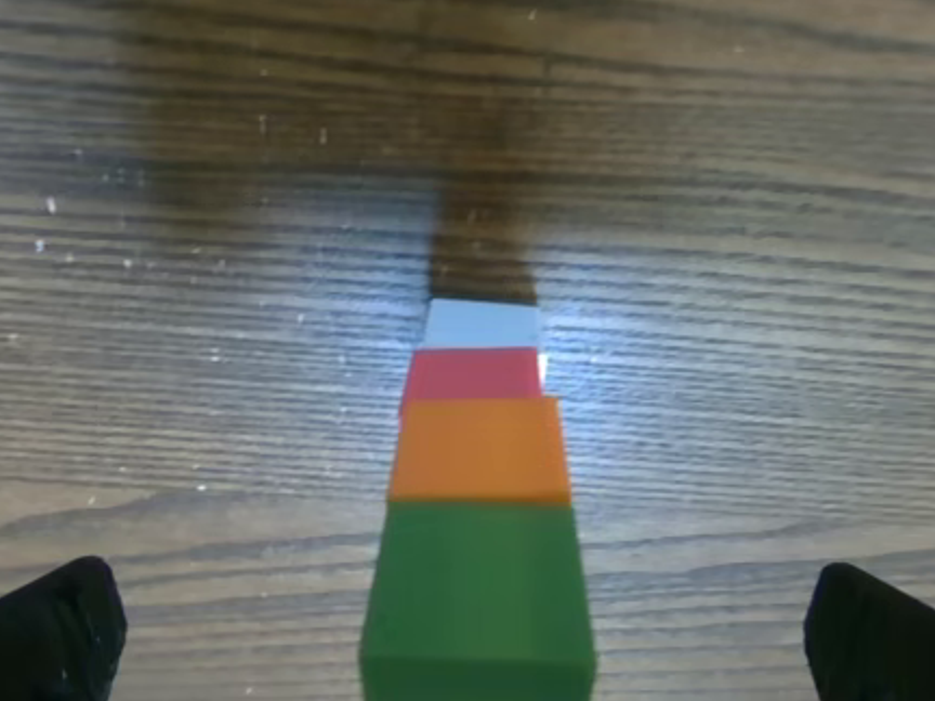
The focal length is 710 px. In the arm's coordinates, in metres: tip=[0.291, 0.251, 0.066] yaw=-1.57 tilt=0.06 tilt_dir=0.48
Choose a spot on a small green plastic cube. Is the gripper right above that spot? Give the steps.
Small green plastic cube: pixel (479, 600)
Spot straight below the gripper: (466, 597)
Gap right in the image ≈ 0.002 m
Gap up in the image ≈ 0.011 m
Image right, in the arm's axes = (cos(yaw), sin(yaw)) = (cos(-1.57), sin(-1.57)) = (0.001, -1.000)
Image up, in the arm's axes = (-sin(yaw), cos(yaw)) = (1.000, 0.001)
Move = gap right × image right + gap up × image up = 0.002 × (0.001, -1.000) + 0.011 × (1.000, 0.001) = (0.011, -0.002) m
Target = tip + move = (0.291, 0.251) + (0.011, -0.002) = (0.302, 0.249) m
Distance to move = √(0.011² + (-0.002)²) = 0.011 m
Lined up (within 0.02 m)? 0.011 < 0.02, so yes
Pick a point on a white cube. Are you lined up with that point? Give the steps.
White cube: pixel (483, 325)
Spot straight below the gripper: (466, 597)
Gap right in the image ≈ 0.001 m
Gap up in the image ≈ 0.013 m
Image right, in the arm's axes = (cos(yaw), sin(yaw)) = (cos(-1.57), sin(-1.57)) = (0.001, -1.000)
Image up, in the arm's axes = (-sin(yaw), cos(yaw)) = (1.000, 0.001)
Move = gap right × image right + gap up × image up = 0.001 × (0.001, -1.000) + 0.013 × (1.000, 0.001) = (0.013, -0.001) m
Target = tip + move = (0.291, 0.251) + (0.013, -0.001) = (0.304, 0.250) m
Distance to move = √(0.013² + (-0.001)²) = 0.013 m
Lined up (within 0.02 m)? 0.013 < 0.02, so yes
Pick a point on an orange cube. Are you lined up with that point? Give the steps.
Orange cube: pixel (479, 451)
Spot straight below the gripper: (466, 597)
Gap right in the image ≈ 0.001 m
Gap up in the image ≈ 0.015 m
Image right, in the arm's axes = (cos(yaw), sin(yaw)) = (cos(-1.57), sin(-1.57)) = (0.001, -1.000)
Image up, in the arm's axes = (-sin(yaw), cos(yaw)) = (1.000, 0.001)
Move = gap right × image right + gap up × image up = 0.001 × (0.001, -1.000) + 0.015 × (1.000, 0.001) = (0.015, -0.001) m
Target = tip + move = (0.291, 0.251) + (0.015, -0.001) = (0.306, 0.250) m
Distance to move = √(0.015² + (-0.001)²) = 0.015 m
Lined up (within 0.02 m)? 0.015 < 0.02, so yes
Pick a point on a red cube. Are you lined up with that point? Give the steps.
Red cube: pixel (477, 373)
Spot straight below the gripper: (466, 597)
Gap right in the image ≈ 0.000 m
Gap up in the image ≈ 0.017 m
Image right, in the arm's axes = (cos(yaw), sin(yaw)) = (cos(-1.57), sin(-1.57)) = (0.001, -1.000)
Image up, in the arm's axes = (-sin(yaw), cos(yaw)) = (1.000, 0.001)
Move = gap right × image right + gap up × image up = 0.000 × (0.001, -1.000) + 0.017 × (1.000, 0.001) = (0.017, 0.000) m
Target = tip + move = (0.291, 0.251) + (0.017, 0.000) = (0.308, 0.251) m
Distance to move = √(0.017² + 0.000²) = 0.017 m
Lined up (within 0.02 m)? 0.017 < 0.02, so yes
